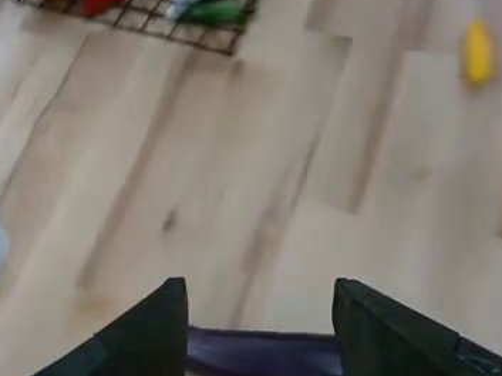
Query: Teleop check — nudging the hand 2in forward, would it still be short of the eggplant at column 275, row 362?
A: No
B: Yes
Result: B
Query: gripper has to go left to reach the eggplant at column 275, row 362?
A: No
B: Yes
Result: A
Query: How far is the eggplant at column 275, row 362 from the tool's pointing line, up or down, in the wrist camera image?
A: up: 4.4in
B: down: 4.4in
Result: B
